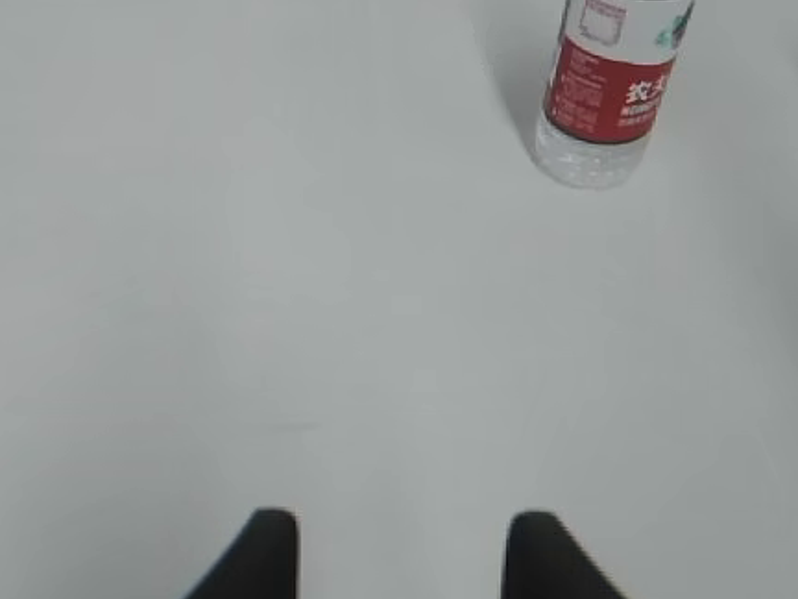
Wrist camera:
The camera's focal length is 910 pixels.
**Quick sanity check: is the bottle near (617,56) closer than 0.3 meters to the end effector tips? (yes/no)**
No.

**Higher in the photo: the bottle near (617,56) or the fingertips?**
The bottle near (617,56).

